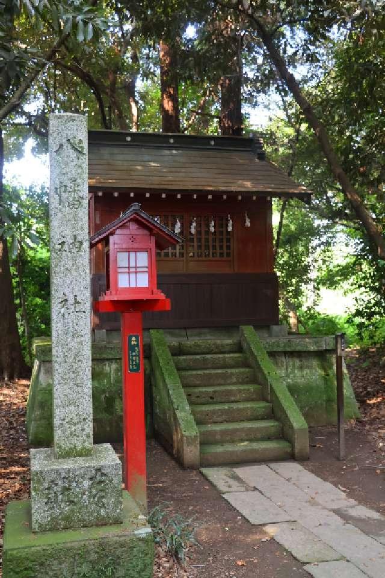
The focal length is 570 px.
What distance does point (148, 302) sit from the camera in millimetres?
6449

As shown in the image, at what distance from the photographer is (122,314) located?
21.5ft

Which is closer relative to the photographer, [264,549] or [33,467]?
[33,467]

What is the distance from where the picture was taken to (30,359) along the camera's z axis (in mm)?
15516

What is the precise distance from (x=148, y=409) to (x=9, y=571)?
18.7 feet

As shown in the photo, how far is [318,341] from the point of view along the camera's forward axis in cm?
1017

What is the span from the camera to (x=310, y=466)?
8.01 m

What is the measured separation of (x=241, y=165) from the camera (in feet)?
39.4

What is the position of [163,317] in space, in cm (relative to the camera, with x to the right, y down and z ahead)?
(-56, 55, 1091)

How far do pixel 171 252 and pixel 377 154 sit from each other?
4.78m

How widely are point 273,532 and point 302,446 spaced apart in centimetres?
253

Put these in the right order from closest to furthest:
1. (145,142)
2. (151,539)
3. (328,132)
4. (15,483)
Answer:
(151,539)
(15,483)
(145,142)
(328,132)

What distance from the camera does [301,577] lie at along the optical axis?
488 cm

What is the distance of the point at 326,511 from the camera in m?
6.38

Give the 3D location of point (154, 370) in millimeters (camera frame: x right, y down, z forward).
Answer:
(-630, 1370, 9531)

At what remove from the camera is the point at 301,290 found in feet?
62.3

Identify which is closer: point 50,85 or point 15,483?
point 15,483

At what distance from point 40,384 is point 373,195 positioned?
38.1 feet

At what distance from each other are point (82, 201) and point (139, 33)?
9844 mm

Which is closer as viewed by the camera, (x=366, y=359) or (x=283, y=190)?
(x=283, y=190)

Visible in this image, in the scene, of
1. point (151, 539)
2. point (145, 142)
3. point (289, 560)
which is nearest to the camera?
point (151, 539)

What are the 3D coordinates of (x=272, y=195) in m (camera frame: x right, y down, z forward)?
(1.51, -1.77, 10.73)

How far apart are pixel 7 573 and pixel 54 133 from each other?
3.31 meters
